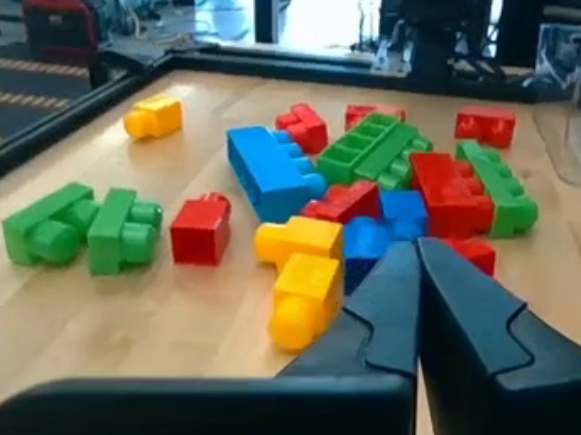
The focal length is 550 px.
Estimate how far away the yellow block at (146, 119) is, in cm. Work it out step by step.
Physical size ≈ 6.0 cm
Opposite edges: (125, 127), (181, 108)
Size in the image = √((181 − 125)² + (127 − 108)²) = 59 px
Depth = focal length × physical size / size in the image = 550 × 6.0 / 59 = 55.9 cm
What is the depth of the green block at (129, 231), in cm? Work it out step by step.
Physical size ≈ 4.4 cm
Opposite edges: (88, 231), (157, 231)
Size in the image = 157 − 88 = 69 px
Depth = focal length × physical size / size in the image = 550 × 4.4 / 69 = 35.1 cm
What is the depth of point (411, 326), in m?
0.072
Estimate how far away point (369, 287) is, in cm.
8.4
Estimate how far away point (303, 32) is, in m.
4.163
